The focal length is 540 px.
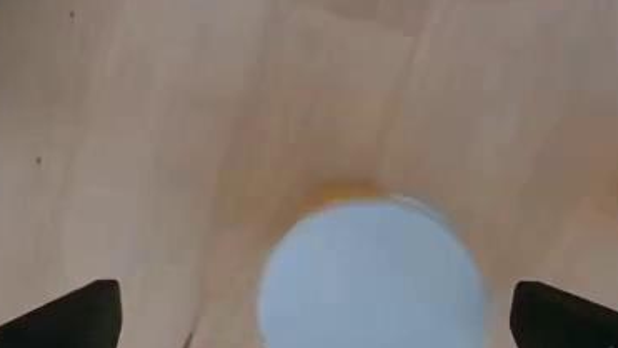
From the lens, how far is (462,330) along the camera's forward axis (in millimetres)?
122

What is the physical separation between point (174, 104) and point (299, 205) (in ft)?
0.175

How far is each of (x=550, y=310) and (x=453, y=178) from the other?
0.094 m

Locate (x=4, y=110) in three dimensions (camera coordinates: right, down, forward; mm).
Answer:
(-102, -21, 171)

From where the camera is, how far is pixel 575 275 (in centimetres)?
19.1

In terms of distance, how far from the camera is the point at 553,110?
185mm

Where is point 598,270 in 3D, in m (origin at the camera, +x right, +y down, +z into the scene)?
(0.097, 0.033, 0.192)

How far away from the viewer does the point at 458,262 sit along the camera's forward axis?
0.121 metres

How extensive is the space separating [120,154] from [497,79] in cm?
12.5

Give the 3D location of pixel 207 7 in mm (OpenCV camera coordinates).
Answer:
(-33, -53, 173)

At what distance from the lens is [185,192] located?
178 mm

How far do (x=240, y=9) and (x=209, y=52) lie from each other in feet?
0.055

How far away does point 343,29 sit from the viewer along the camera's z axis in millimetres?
177

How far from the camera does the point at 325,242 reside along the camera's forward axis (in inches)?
4.75

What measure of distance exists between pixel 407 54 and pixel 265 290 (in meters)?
0.096

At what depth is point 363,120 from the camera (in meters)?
0.180

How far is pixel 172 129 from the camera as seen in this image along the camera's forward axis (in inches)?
6.92

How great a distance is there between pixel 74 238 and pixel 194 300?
0.047m
